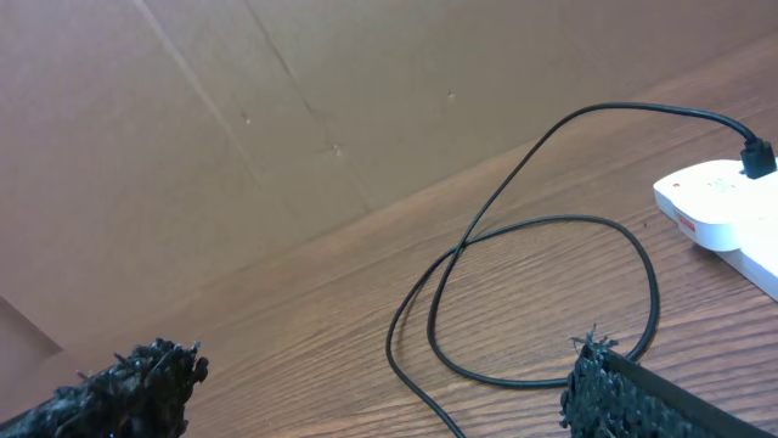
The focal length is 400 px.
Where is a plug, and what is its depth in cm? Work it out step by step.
Location: (757, 156)
Edges: (752, 142), (763, 175)
Size in the image = √((763 − 752)² + (175 − 142)²) = 35 px
Physical size ≈ 2.2 cm
Depth = focal length × physical size / size in the image = 400 × 2.2 / 35 = 25.1 cm
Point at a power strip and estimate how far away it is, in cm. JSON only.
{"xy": [720, 205], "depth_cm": 25.1}
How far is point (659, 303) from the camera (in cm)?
27.5
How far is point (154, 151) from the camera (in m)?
0.657
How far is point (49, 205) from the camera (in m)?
0.725
